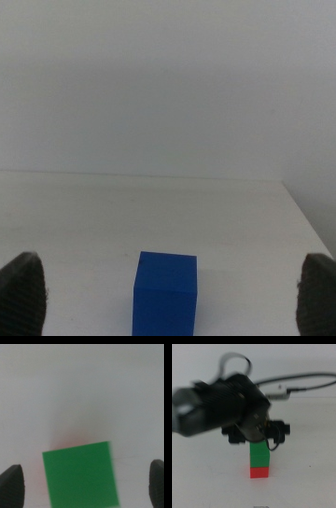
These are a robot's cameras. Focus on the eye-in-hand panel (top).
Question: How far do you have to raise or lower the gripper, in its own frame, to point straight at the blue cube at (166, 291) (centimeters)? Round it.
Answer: down 13 centimetres

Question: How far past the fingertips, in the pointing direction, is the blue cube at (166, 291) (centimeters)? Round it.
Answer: 17 centimetres

